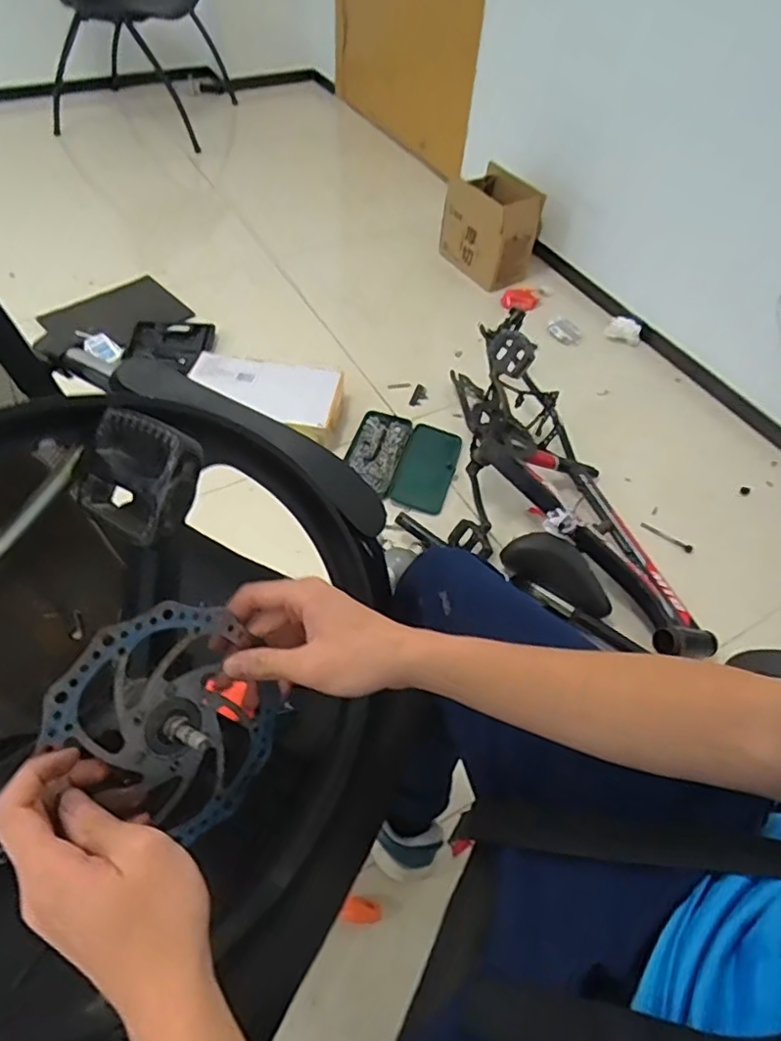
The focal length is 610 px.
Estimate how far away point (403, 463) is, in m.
1.40
